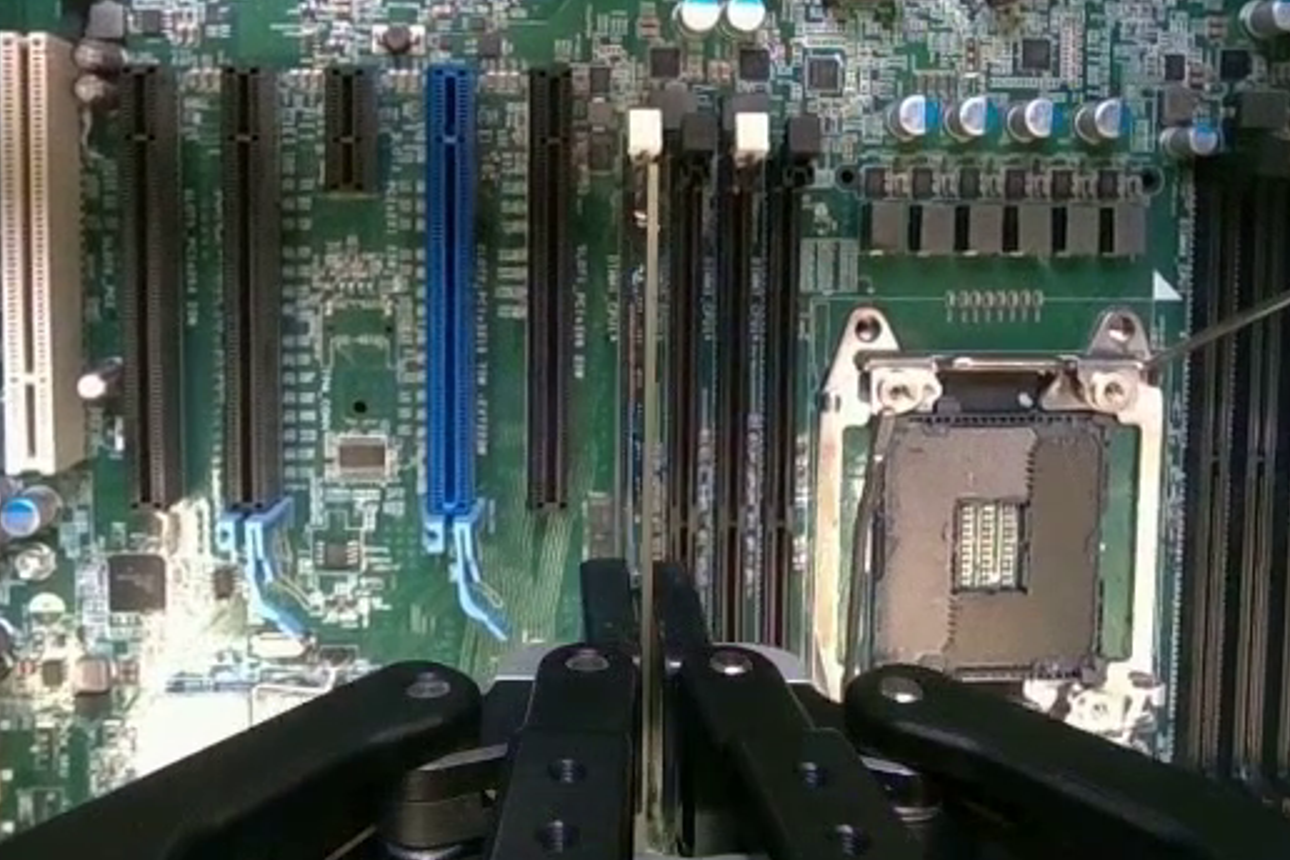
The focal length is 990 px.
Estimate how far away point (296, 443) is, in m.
0.21
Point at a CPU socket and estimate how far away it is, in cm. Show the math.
Pixel: (993, 536)
Edges: (815, 518), (1157, 525)
Span in pixels = √((1157 - 815)² + (525 - 518)²) = 342 px
Physical span ≈ 7.6 cm
Depth = focal length × physical span / span in pixels = 990 × 7.6 / 342 = 22.0 cm
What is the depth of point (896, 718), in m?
0.10
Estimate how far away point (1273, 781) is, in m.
0.21
